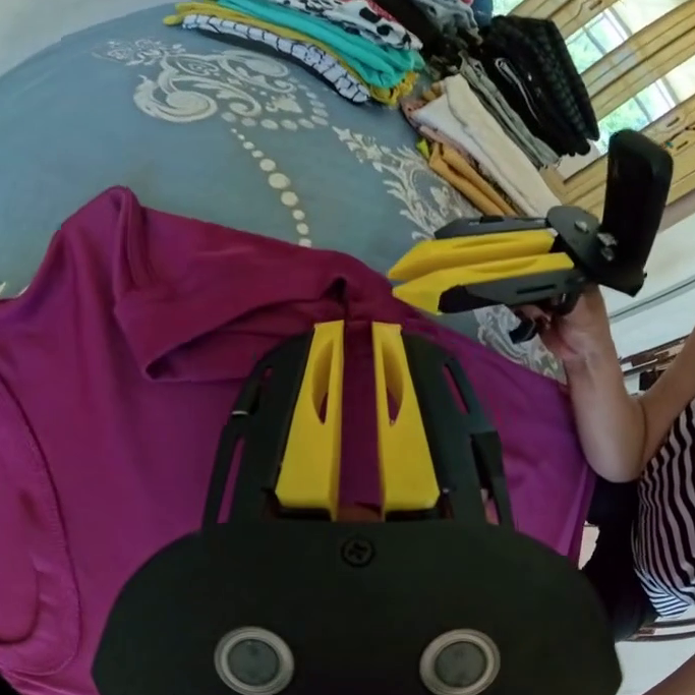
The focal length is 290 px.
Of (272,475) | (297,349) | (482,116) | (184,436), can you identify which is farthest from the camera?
(482,116)

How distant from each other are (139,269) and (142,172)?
0.303 feet

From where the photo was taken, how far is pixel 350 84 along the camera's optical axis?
301 mm

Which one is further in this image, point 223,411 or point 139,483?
point 223,411

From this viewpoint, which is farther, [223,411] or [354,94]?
[354,94]

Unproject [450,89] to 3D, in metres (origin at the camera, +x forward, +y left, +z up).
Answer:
(0.377, -0.189, 0.485)

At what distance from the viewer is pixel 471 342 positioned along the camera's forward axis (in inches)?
10.22

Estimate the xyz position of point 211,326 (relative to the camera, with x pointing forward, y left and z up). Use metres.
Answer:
(0.149, 0.076, 0.012)

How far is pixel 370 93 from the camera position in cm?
30.1

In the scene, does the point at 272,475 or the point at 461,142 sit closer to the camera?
the point at 272,475

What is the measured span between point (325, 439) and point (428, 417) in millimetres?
31

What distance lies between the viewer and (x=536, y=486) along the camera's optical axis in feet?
0.795

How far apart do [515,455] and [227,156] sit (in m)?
0.384

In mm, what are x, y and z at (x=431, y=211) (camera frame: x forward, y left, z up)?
(307, -100, 163)

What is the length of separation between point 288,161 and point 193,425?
23.2cm

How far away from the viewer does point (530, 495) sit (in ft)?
0.771

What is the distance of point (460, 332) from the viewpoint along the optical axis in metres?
0.259

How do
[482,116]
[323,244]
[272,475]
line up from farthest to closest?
[482,116], [323,244], [272,475]

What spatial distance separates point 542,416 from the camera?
0.926 feet

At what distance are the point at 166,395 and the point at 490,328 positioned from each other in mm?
304

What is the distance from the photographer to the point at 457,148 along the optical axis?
33.8 centimetres

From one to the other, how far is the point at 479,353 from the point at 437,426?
0.684 feet

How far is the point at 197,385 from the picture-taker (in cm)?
14.7
